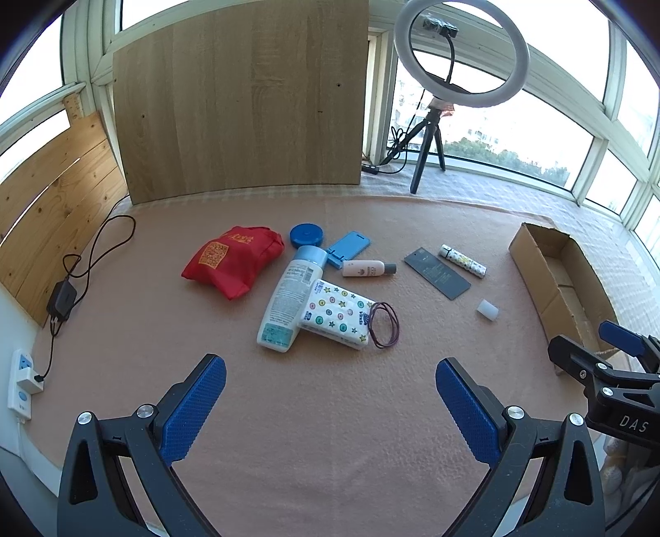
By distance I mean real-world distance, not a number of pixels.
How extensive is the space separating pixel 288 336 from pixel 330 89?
1.402ft

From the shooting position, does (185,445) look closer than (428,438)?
Yes

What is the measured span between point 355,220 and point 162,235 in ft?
1.16

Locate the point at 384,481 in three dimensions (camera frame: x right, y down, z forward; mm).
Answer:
(50, 186, 178)

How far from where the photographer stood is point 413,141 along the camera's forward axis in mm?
569

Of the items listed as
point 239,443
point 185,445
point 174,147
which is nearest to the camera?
point 185,445

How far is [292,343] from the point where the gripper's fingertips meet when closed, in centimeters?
14.0

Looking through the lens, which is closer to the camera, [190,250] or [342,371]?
[342,371]

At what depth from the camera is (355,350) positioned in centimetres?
27.1

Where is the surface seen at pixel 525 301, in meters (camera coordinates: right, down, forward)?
(0.308, 0.031, 0.316)

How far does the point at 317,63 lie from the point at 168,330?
0.50 m

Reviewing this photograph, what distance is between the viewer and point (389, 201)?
1.514 ft

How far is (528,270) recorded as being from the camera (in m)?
0.33

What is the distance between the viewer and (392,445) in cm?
20.3

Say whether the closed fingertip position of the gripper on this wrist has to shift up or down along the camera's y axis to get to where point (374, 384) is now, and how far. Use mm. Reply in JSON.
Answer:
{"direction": "down", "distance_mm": 71}

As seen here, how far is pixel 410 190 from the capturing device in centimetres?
49.3

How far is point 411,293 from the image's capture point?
0.32 m

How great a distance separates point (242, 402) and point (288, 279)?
0.489ft

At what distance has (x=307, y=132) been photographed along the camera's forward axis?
42.3cm

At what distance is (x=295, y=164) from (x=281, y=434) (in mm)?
458

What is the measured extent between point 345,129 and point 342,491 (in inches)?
21.32

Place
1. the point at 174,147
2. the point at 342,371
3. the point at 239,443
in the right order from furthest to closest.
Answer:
the point at 174,147 → the point at 342,371 → the point at 239,443

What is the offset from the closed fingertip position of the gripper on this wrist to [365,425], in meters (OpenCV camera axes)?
(0.034, 0.105, 0.086)

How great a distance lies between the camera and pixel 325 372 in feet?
0.83

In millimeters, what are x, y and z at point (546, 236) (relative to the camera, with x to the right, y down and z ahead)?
(416, -87, 352)

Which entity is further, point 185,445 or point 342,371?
point 342,371

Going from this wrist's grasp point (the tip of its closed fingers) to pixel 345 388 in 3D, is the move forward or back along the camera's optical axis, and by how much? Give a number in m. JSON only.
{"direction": "forward", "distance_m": 0.111}
